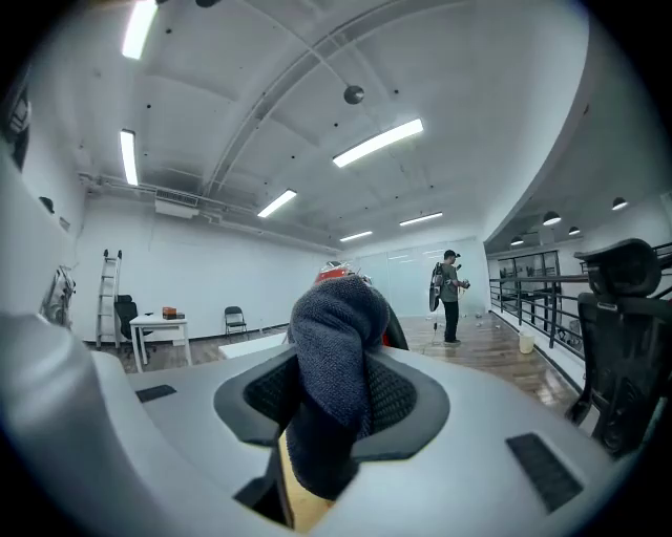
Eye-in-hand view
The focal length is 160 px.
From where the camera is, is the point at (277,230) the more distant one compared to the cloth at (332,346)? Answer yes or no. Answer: yes
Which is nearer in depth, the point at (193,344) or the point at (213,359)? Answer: the point at (213,359)
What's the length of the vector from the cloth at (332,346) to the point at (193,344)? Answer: about 14.4 ft
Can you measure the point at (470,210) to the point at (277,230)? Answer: about 20.1 ft
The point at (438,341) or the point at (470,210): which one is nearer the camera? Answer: the point at (438,341)
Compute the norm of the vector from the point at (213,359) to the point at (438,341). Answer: about 13.5 ft
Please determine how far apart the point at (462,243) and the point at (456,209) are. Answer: about 3.9 ft
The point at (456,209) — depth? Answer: about 14.1 ft
